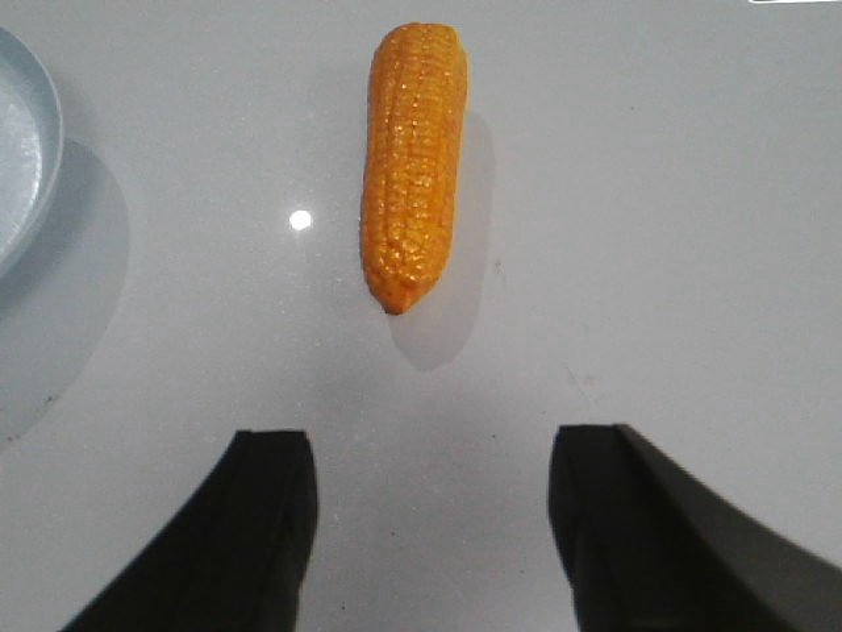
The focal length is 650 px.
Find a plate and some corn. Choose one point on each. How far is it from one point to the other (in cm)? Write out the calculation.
Plate: at (30, 111), depth: about 34.2 cm
Corn: at (419, 65), depth: about 27.8 cm
Gap in the image plane: about 20.3 cm
Depth gap = 34.2 - 27.8 = 6.4 cm
Distance = sqrt(gap in the image plane^2 + depth gap^2) = sqrt(20.3^2 + 6.4^2) = 21.3 cm
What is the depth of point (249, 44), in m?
0.353
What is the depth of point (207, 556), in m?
0.080
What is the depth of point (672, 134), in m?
0.309
